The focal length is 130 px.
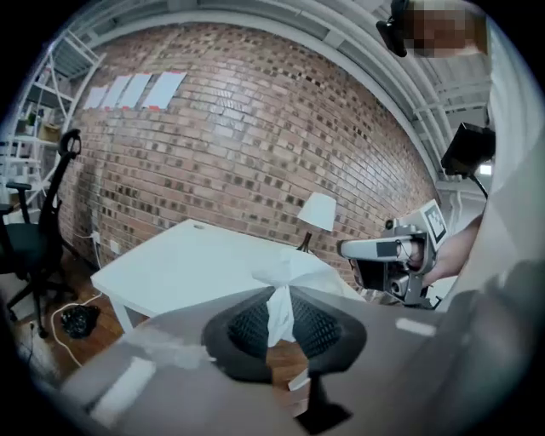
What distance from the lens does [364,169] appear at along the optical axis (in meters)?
0.871

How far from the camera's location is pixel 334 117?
729 mm

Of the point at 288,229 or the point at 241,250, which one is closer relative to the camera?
the point at 241,250

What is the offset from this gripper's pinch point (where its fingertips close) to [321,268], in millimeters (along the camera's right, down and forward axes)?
(41, -2, 21)

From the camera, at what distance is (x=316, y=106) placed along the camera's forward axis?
68.6 cm

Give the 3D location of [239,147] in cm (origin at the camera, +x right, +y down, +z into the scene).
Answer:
(-20.7, -41.9, 65.2)

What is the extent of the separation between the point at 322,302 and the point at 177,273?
352mm

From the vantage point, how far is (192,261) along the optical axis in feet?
1.104

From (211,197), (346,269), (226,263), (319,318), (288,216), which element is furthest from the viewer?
(346,269)

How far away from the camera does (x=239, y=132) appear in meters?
0.631

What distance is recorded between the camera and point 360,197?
91.3 cm

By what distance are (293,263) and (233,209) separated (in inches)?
25.73

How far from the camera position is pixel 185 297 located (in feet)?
0.713

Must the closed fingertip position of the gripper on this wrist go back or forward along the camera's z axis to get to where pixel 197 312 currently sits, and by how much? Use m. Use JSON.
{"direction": "back", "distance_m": 0.050}

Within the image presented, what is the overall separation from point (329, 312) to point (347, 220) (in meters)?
1.010

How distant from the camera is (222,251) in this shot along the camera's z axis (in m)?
0.468

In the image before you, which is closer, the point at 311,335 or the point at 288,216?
the point at 311,335

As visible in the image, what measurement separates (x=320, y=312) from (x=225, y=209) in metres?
0.729

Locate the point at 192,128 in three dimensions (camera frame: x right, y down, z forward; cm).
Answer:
(-48.0, -53.4, 55.8)

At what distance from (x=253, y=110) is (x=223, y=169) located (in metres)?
0.406

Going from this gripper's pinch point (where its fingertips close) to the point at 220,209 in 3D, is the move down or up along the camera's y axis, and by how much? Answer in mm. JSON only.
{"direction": "up", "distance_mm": 122}

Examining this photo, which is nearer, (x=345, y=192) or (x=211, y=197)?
(x=211, y=197)

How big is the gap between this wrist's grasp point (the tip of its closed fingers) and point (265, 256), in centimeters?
46.1

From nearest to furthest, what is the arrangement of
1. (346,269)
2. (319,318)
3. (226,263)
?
(319,318)
(226,263)
(346,269)

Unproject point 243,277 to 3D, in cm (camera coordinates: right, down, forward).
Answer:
(-9.8, 16.8, 36.6)

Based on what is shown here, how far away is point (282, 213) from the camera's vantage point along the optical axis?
0.793 metres

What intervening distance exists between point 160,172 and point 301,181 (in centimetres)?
85.8
